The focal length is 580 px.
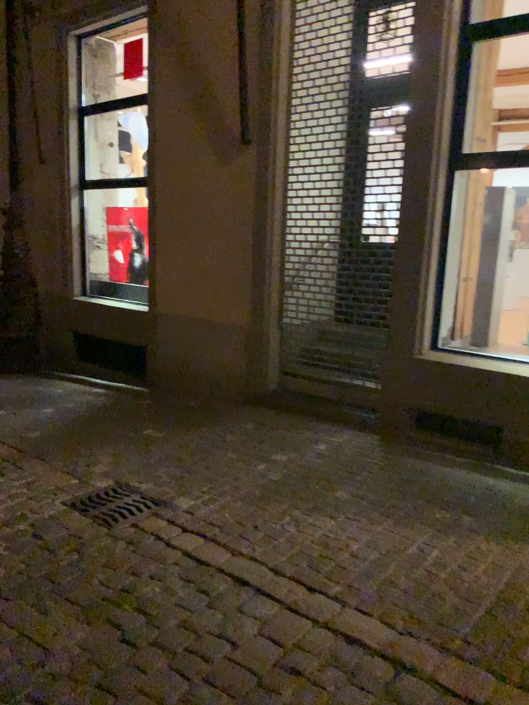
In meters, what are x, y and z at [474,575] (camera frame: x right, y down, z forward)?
(0.93, 1.02, 2.56)

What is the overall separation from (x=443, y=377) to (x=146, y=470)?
7.09 feet

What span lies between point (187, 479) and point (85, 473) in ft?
2.26

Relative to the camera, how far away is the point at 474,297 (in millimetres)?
4191

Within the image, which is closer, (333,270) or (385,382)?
(385,382)

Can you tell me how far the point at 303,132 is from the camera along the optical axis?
4895 millimetres

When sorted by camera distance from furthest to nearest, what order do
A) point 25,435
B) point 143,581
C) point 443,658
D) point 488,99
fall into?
point 25,435 → point 488,99 → point 143,581 → point 443,658

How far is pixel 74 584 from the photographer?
2535mm

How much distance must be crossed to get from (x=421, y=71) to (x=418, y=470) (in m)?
2.71

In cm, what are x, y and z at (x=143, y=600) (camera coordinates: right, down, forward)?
(-50, 106, 242)

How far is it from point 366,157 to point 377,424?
2.09 metres

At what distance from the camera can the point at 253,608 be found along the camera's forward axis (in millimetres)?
2373

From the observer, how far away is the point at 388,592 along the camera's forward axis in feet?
8.04

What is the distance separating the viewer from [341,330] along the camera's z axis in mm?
4910

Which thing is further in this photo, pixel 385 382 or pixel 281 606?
pixel 385 382

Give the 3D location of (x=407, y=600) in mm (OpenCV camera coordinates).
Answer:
(593, 1050, 2395)

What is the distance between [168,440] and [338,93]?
3.04m

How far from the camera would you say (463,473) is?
3.66 meters

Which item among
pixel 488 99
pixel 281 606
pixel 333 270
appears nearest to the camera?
pixel 281 606

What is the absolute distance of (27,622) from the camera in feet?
7.38

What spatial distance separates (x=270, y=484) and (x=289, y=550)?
78 cm

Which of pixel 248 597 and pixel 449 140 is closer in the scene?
pixel 248 597

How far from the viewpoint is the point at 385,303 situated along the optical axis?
180 inches
